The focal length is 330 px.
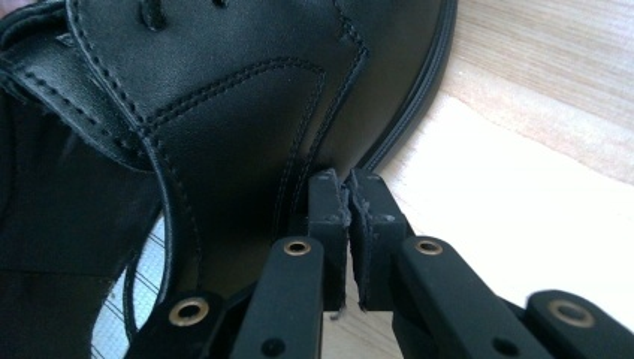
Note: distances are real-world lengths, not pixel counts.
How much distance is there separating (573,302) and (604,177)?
0.282 feet

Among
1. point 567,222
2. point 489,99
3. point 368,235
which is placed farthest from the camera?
point 489,99

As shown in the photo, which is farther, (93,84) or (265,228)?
(265,228)

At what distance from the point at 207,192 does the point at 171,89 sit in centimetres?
2.3

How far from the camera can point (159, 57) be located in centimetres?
6.2

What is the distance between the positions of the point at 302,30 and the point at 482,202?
9.4 cm

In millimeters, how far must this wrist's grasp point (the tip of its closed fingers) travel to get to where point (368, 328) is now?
55

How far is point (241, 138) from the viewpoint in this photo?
0.07m

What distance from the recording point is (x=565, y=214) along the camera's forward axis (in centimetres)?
11.5

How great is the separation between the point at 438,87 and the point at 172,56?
0.378ft

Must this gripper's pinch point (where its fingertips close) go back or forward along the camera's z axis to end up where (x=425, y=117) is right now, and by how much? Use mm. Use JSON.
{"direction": "forward", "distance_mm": 29}

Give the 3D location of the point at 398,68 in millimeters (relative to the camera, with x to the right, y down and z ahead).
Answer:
(28, -38, 111)

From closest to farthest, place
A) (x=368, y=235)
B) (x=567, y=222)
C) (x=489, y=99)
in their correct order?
1. (x=368, y=235)
2. (x=567, y=222)
3. (x=489, y=99)

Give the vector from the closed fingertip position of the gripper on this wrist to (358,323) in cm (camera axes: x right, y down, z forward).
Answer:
(0.8, 5.1, 1.6)

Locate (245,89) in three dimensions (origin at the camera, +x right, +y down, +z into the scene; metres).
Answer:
(-0.016, -0.020, 0.072)

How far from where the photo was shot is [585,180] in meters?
0.12

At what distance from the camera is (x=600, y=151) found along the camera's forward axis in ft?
0.38

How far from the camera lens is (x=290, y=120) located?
0.08 meters

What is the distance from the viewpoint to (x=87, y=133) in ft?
0.20

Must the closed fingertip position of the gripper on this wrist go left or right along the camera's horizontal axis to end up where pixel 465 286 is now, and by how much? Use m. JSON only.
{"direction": "right", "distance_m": 0.017}

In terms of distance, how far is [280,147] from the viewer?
3.24 inches

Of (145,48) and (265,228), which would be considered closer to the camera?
(145,48)

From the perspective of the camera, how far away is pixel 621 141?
0.12 metres

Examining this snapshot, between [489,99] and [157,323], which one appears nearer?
[157,323]

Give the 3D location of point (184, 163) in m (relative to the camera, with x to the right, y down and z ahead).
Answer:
(-0.027, -0.003, 0.067)

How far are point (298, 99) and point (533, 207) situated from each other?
0.10m

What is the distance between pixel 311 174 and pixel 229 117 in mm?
32
